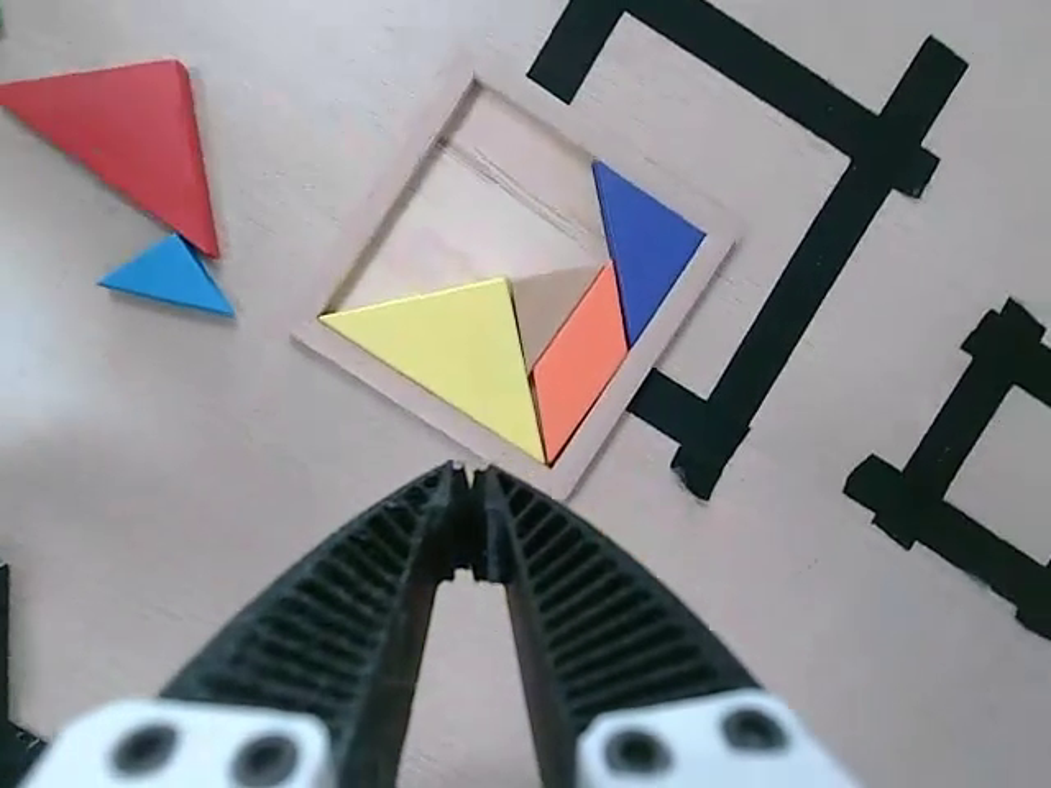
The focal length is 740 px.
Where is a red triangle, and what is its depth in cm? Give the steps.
Pixel: (133, 138)
Opposite edges: (102, 180), (185, 68)
Apparent size = sqrt((185 - 102)**2 + (180 - 68)**2) = 139 px
Real size ~ 5.1 cm
Depth = focal length * real size / apparent size = 740 * 5.1 / 139 = 27.2 cm
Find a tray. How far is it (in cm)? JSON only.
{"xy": [390, 201], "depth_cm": 27.8}
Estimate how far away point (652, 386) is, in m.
0.285
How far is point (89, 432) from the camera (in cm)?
27.5
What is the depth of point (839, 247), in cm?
28.7
